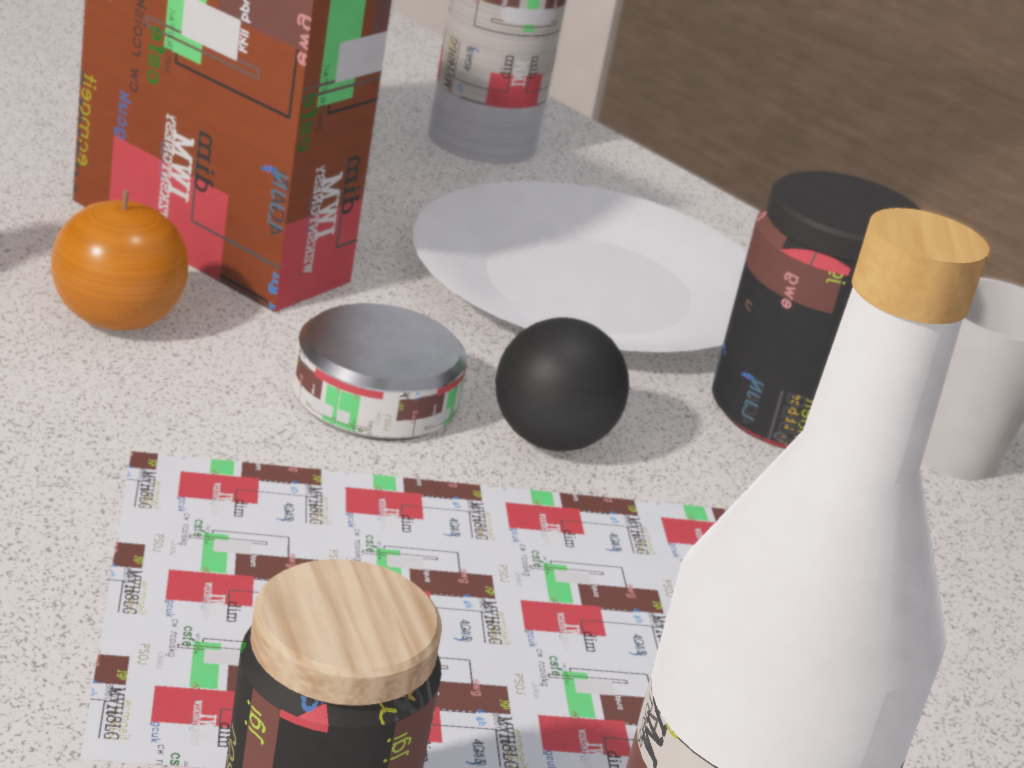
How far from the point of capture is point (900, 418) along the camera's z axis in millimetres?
463

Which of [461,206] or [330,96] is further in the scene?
[461,206]

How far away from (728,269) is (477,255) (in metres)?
0.154

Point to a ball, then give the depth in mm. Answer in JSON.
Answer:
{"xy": [562, 384], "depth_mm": 876}

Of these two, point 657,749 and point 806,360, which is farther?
point 806,360

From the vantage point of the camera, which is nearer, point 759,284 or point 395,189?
point 759,284

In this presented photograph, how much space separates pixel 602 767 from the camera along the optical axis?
2.355ft

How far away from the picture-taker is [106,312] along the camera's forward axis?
91.6 centimetres

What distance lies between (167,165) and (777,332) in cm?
34.6

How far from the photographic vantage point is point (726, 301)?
1.076 metres

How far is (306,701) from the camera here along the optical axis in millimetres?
581

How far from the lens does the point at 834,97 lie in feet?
12.073

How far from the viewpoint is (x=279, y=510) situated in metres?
0.831

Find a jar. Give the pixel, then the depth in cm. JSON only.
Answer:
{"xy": [336, 671], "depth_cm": 57.3}

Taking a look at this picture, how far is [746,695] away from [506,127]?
30.36 inches

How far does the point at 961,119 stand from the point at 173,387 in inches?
119.71

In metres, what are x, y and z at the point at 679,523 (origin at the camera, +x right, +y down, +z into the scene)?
(0.081, 0.067, 0.880)

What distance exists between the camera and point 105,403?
2.897ft

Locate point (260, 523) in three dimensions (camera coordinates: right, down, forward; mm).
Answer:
(-113, 62, 819)
